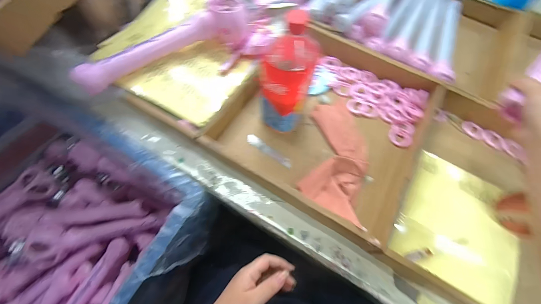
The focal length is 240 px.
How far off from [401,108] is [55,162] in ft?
2.980

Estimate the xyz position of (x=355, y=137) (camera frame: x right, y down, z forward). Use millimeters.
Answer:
(169, -28, 474)

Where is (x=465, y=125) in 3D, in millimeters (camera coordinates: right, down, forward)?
(415, -57, 506)

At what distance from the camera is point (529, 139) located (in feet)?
1.044

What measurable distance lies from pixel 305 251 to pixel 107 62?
1.539 ft

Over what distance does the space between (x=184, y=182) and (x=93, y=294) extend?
1.469 ft

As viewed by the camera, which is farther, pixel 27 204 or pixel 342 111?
pixel 27 204

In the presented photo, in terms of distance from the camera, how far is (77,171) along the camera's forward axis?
70.3 cm

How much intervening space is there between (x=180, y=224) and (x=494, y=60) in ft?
2.433

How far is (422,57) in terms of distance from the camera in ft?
1.726

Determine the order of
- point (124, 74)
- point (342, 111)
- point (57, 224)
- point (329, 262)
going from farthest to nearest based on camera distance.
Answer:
point (57, 224) > point (342, 111) > point (124, 74) > point (329, 262)

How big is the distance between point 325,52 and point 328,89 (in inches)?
5.05

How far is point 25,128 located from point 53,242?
315 millimetres

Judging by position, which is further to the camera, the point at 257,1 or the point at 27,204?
the point at 27,204

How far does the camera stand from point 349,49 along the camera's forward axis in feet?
1.903

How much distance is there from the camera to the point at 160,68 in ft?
1.503

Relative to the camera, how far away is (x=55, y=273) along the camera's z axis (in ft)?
1.882

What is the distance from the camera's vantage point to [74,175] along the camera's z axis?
0.698 meters

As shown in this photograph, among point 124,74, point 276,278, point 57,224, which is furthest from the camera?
point 57,224

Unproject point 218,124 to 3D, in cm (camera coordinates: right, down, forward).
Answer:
(-9.6, -5.1, 44.1)

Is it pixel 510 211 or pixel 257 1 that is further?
pixel 257 1

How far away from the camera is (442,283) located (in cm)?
33.5

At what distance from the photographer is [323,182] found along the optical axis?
42.5 centimetres
